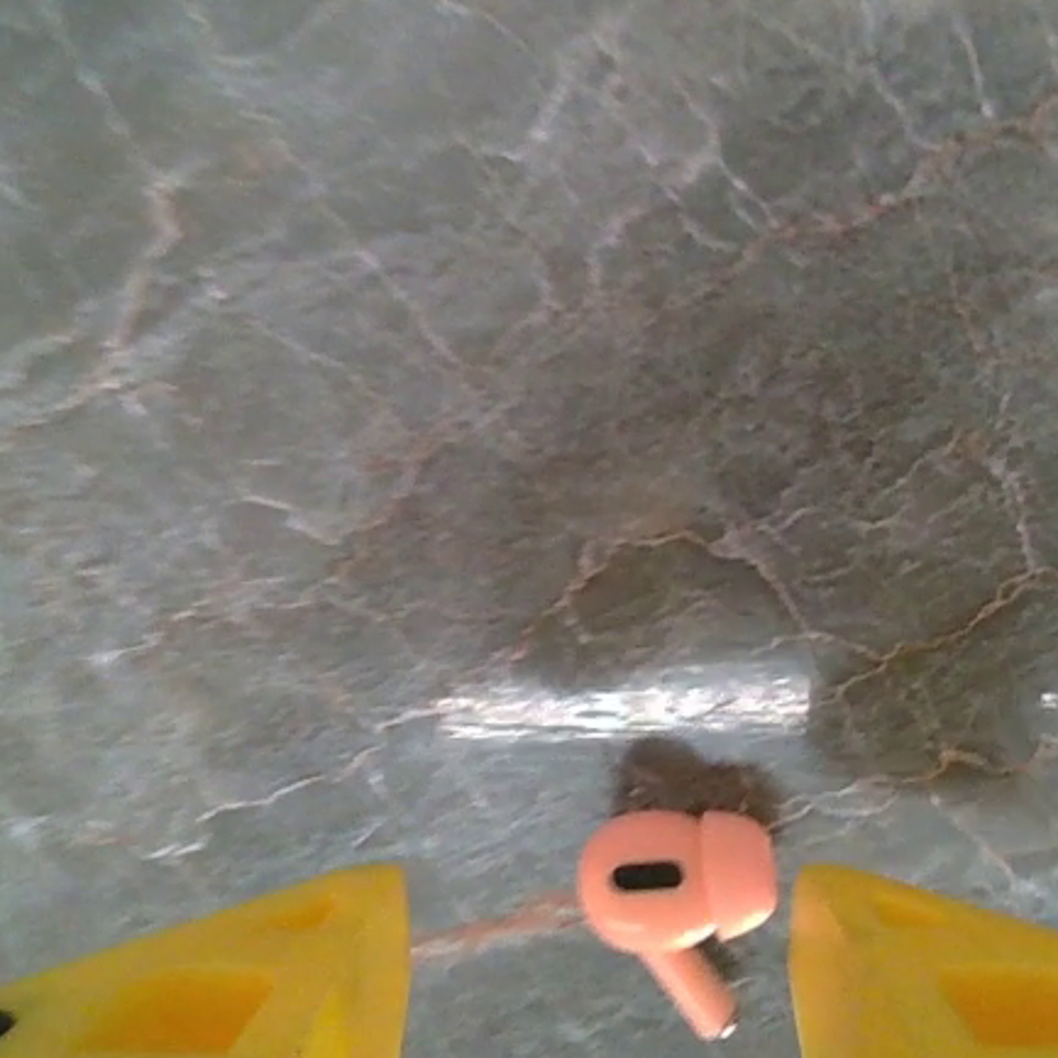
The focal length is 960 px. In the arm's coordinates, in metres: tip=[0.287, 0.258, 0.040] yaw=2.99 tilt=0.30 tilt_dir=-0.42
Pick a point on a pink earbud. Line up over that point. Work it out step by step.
Pink earbud: at (670, 880)
Going straight down, the gripper lands at: (635, 824)
Offset right in the picture ≈ 0.004 m
Offset up in the picture ≈ -0.005 m
Picture right, in the arm's axes = (cos(yaw), sin(yaw)) = (cos(2.99), sin(2.99)) = (-0.989, 0.151)
Picture up, in the arm's axes = (-sin(yaw), cos(yaw)) = (-0.151, -0.989)
Move = offset right · picture right + offset up · picture up = 0.004 · (-0.989, 0.151) + (-0.005) · (-0.151, -0.989) = (-0.003, 0.006) m
Target = tip + move = (0.287, 0.258) + (-0.003, 0.006) = (0.284, 0.264) m
Distance to move = √((-0.003)² + 0.006²) = 0.007 m
Lined up before the move (within 0.02 m)? 0.007 < 0.02, so yes
